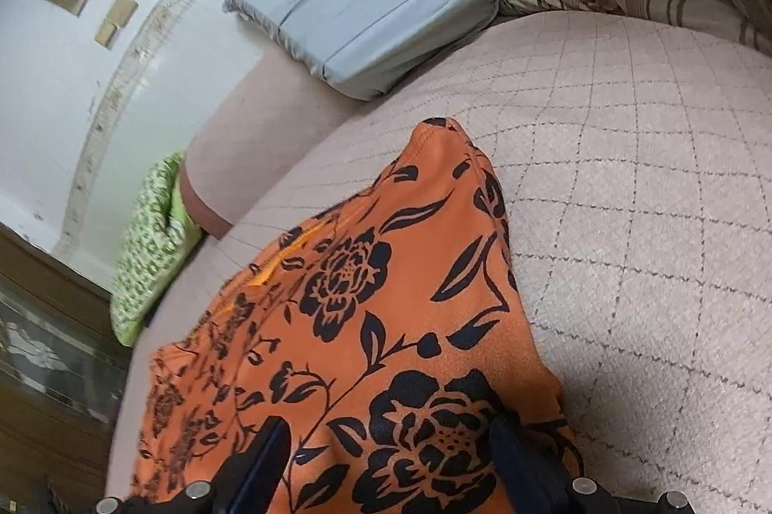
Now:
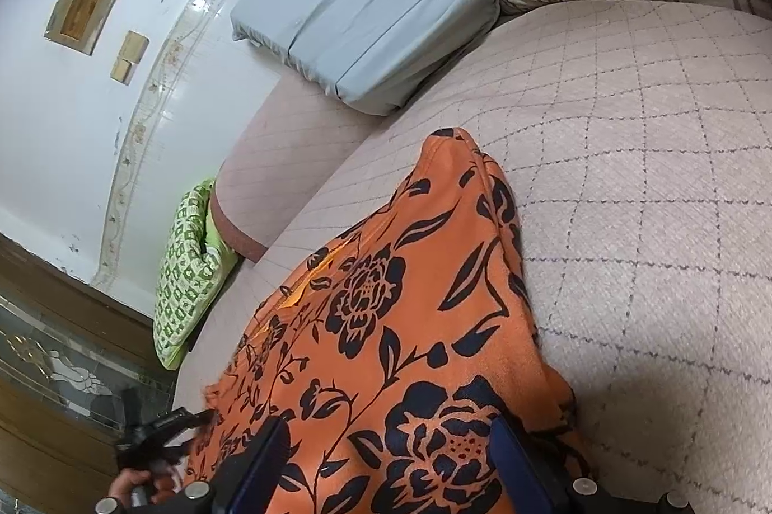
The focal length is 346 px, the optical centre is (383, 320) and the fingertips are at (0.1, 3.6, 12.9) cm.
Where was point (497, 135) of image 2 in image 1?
[486, 131]
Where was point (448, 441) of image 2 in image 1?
[437, 432]
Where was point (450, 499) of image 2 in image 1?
[439, 490]
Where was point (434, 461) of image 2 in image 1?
[420, 451]
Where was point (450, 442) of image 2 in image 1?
[439, 433]
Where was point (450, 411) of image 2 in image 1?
[442, 402]
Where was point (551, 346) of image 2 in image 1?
[537, 340]
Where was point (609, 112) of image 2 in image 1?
[603, 122]
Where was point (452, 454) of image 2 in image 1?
[440, 445]
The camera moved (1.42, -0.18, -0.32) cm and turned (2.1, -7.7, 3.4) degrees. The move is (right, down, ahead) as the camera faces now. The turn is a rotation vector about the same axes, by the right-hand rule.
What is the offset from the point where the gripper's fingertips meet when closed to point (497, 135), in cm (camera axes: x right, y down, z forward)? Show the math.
Match in image 1: (486, 131)
Lens distortion: too large to triangulate
Depth by eye ≈ 22.0 cm
Right of the camera ≈ 8.4 cm
Down from the camera ≈ -13.7 cm
Offset = (right, down, depth) − fingertips = (8.4, -13.7, 22.0) − (0.1, 3.6, 12.9) = (8.3, -17.3, 9.1) cm
Is that point where the fingertips would close? no
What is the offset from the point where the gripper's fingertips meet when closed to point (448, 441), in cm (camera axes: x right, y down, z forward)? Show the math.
Match in image 1: (437, 432)
Lens distortion: small
Corrected for the turn = (437, 432) rotated by (-2.1, 7.7, -3.4) degrees = (494, 445)
Disparity in x = 494 − 448 = 46 px
Pixels from centre = 494 − 383 = 111 px
Depth = (focal length × move right − pixels from centre × move ahead) ÷ disparity = (346 × 1.42 − 111 × (-0.32)) ÷ 46 = (491.32 − (-35.52)) ÷ 46 = 526.84 ÷ 46 = 11.5 cm
Right of the camera ≈ 2.3 cm
Down from the camera ≈ 4.3 cm
Offset = (right, down, depth) − fingertips = (2.3, 4.3, 11.5) − (0.1, 3.6, 12.9) = (2.2, 0.7, -1.4) cm
Is that point where the fingertips would close? maybe
